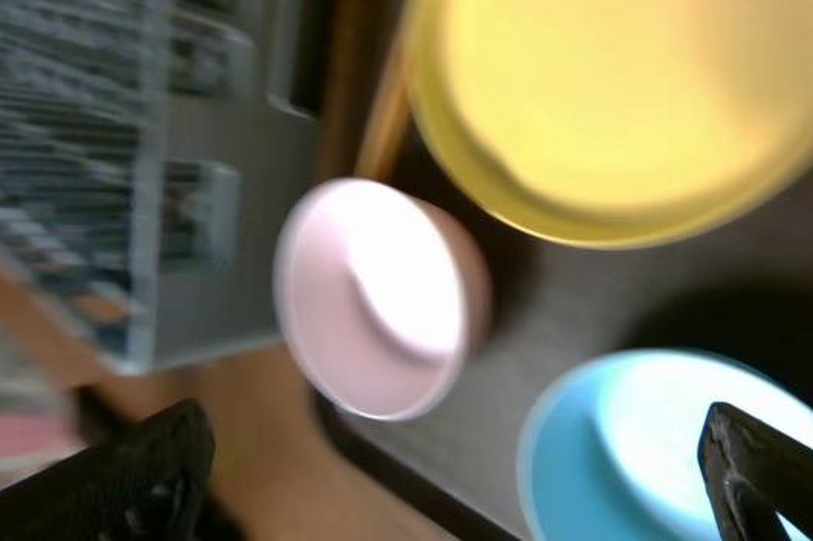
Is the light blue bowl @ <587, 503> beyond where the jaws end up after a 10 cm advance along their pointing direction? no
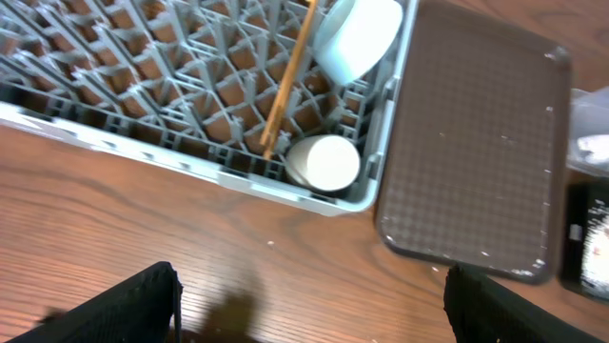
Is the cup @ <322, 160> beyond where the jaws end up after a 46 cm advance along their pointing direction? no
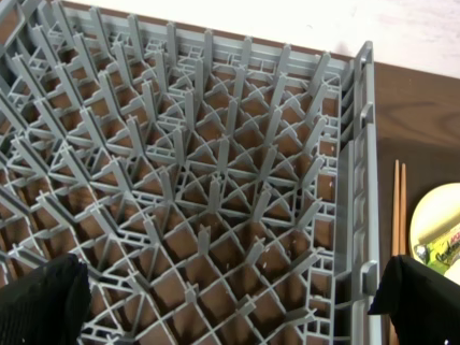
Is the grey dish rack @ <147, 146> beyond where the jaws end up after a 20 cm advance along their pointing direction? yes
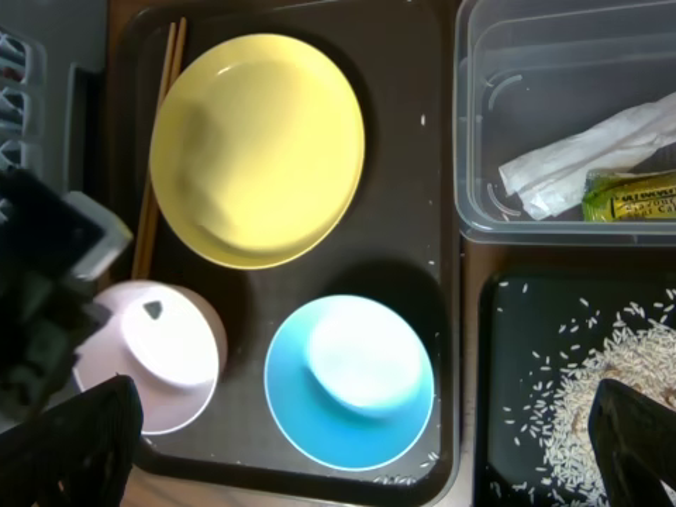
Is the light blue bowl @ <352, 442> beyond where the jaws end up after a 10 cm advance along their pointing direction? yes
